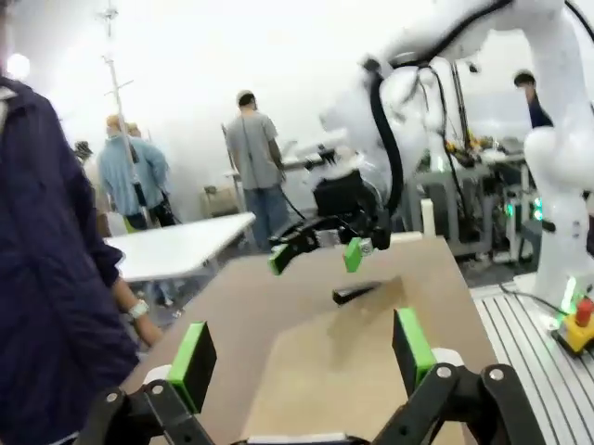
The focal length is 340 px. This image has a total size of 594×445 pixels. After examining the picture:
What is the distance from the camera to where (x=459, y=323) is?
1.604 feet

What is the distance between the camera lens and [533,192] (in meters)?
2.007

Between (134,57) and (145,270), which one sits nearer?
(145,270)

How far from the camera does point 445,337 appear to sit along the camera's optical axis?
46.6cm

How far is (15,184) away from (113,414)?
0.514 metres

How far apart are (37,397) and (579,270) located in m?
1.032

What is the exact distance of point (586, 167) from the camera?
1.445 feet

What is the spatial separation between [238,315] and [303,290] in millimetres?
149

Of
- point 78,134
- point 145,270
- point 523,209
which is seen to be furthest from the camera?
point 78,134

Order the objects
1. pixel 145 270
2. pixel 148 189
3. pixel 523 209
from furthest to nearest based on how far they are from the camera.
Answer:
pixel 148 189 → pixel 523 209 → pixel 145 270

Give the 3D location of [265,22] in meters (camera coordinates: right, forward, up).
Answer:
(-0.389, 3.534, 2.475)

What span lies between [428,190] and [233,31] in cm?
310.9

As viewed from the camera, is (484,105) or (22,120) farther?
(484,105)

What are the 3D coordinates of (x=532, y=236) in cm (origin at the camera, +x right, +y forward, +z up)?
(136.7, 163.4, -5.5)

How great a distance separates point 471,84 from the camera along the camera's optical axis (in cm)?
235.4

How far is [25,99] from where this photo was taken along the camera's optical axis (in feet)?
1.417

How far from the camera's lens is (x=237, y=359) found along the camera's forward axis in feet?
1.706

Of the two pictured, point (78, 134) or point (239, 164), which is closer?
point (239, 164)

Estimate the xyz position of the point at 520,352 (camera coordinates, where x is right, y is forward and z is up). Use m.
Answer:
(0.436, 0.527, -0.246)

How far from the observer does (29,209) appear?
0.411m

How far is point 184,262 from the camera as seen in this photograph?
3.404 feet

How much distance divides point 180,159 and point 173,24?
6.279 ft

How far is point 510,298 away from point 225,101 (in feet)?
13.251
